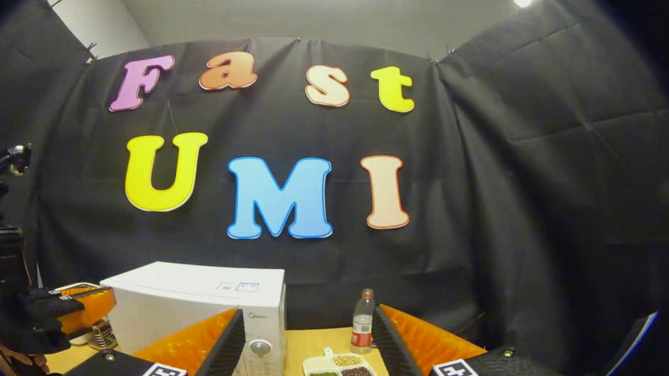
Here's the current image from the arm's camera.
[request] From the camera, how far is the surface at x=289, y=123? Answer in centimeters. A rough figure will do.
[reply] 85 cm
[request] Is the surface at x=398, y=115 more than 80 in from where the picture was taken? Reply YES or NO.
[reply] NO
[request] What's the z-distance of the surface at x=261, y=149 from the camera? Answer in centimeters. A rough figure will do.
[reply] 81 cm
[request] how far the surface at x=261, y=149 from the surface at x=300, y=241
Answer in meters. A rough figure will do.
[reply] 0.37 m
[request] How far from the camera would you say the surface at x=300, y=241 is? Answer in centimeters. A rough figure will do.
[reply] 78 cm
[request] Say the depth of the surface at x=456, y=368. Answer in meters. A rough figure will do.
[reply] 0.06 m
